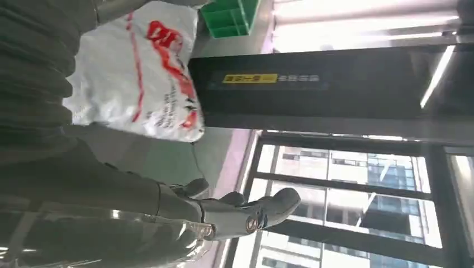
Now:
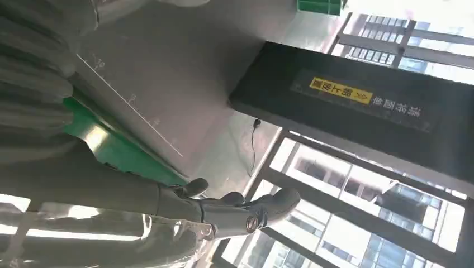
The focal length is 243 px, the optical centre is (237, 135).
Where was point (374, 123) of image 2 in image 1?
[283, 95]
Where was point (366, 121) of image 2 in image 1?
[276, 95]
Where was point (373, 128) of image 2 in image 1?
[283, 99]
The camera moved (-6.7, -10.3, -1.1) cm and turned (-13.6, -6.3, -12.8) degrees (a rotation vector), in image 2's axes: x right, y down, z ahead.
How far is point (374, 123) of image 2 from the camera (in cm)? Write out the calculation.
Same point in image 1: (283, 95)
Lens distortion: small
With the camera's turn undone = (283, 95) rotated by (13.6, 6.3, 12.8) degrees = (331, 46)
Shift in y = 46 - 123 = -77 px
Pixels from centre = 46 - 135 = -89 px
Depth = (focal length * move down - pixels from centre * move ahead) / shift = (243 * (-10.3) - (-89) * (-1.1)) / (-77) = (-2502.9 - 97.9) / (-77) = -2600.8 / (-77) = 33.8 cm
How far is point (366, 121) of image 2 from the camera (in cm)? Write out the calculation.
Same point in image 1: (276, 95)
Lens distortion: small
With the camera's turn undone = (276, 95) rotated by (13.6, 6.3, 12.8) degrees = (323, 45)
Shift in y = 45 - 121 = -76 px
Pixels from centre = 45 - 135 = -90 px
Depth = (focal length * move down - pixels from centre * move ahead) / shift = (243 * (-10.3) - (-90) * (-1.1)) / (-76) = (-2502.9 - 99) / (-76) = -2601.9 / (-76) = 34.2 cm
